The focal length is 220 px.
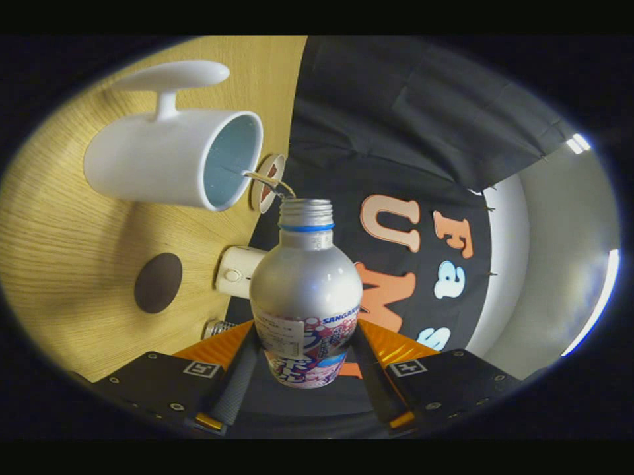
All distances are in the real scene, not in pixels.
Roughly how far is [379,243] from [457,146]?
67.3cm

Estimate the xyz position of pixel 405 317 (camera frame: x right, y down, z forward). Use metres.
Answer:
(0.388, 0.390, 0.821)

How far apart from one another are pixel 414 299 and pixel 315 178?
2.426ft

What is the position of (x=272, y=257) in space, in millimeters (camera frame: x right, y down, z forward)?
(-23, 12, 110)

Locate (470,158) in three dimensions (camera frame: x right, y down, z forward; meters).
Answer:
(0.784, -0.463, 0.817)

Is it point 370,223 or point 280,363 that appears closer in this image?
point 280,363

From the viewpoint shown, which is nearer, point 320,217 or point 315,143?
point 320,217

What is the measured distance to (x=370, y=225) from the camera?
2.928 ft

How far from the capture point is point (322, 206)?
10.6 centimetres

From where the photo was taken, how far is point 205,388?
0.052 meters

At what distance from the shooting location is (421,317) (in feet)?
2.718

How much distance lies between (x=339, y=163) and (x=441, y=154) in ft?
1.680

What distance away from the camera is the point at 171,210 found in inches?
7.96

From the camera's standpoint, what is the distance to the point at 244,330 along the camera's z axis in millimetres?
119

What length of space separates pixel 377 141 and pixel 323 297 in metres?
0.942

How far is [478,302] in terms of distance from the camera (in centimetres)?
87.7

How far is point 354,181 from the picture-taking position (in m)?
0.914

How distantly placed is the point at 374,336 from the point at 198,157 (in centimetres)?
13.6

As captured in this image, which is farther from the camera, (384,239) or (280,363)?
(384,239)

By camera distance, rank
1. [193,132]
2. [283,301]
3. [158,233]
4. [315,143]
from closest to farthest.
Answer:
[193,132] → [283,301] → [158,233] → [315,143]

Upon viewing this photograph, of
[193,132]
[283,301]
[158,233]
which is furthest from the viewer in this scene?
[158,233]

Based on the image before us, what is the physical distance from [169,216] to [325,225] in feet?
0.642

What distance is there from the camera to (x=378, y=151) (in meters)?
0.894
